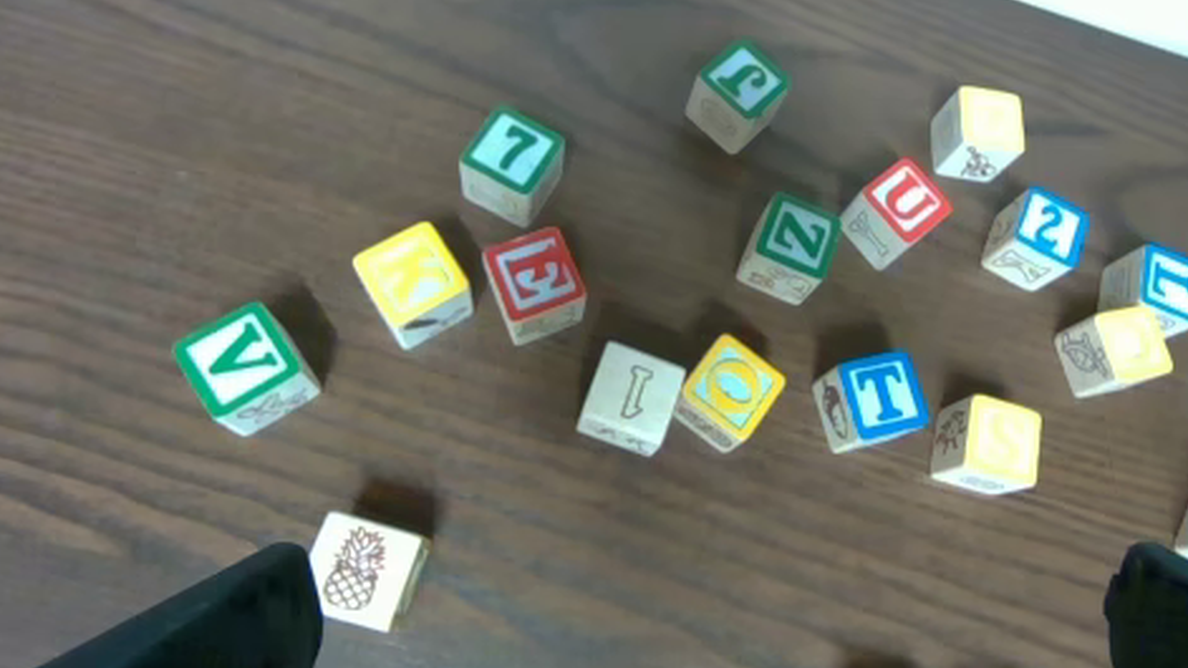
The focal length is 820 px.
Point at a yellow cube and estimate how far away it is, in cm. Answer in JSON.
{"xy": [732, 386], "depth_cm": 29.7}
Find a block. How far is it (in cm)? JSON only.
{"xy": [238, 356], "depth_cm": 26.4}
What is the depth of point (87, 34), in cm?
32.0
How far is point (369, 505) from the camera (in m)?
0.286
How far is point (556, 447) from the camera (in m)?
0.306
